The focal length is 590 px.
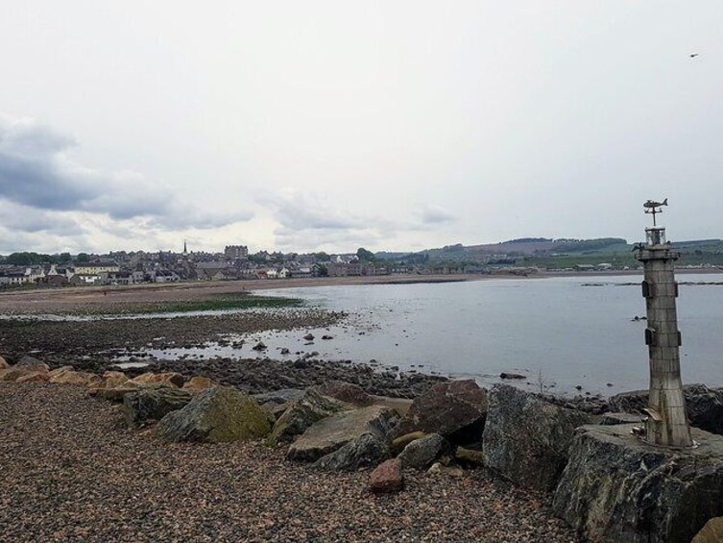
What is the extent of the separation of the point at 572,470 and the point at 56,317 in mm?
56390

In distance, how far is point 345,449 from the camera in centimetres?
944

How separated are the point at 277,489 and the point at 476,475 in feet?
9.63

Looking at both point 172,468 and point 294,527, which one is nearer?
point 294,527

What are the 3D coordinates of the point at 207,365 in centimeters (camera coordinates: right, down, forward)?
(-713, 438, 2724)

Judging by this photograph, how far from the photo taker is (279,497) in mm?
8086

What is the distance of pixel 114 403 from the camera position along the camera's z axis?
14.3 metres

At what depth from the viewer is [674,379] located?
6977mm

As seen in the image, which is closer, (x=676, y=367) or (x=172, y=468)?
(x=676, y=367)

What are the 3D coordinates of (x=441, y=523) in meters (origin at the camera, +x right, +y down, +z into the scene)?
(0.97, 3.05, 7.11)

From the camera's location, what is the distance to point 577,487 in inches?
275

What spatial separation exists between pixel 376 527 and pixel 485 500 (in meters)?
1.67

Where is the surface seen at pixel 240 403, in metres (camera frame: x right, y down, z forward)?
(-2.44, 2.65, 11.82)

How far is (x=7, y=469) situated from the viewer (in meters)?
9.43

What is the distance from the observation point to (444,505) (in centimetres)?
762

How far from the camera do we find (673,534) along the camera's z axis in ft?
19.3

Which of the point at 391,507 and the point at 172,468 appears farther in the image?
the point at 172,468

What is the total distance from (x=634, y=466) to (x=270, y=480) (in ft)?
16.7

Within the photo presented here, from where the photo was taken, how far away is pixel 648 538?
604 centimetres

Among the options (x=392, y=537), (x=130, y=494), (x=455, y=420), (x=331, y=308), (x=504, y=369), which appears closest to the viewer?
(x=392, y=537)

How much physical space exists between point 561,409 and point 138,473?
21.6ft

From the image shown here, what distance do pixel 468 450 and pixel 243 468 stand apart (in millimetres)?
3643

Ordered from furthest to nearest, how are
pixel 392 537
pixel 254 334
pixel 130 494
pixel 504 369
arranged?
1. pixel 254 334
2. pixel 504 369
3. pixel 130 494
4. pixel 392 537
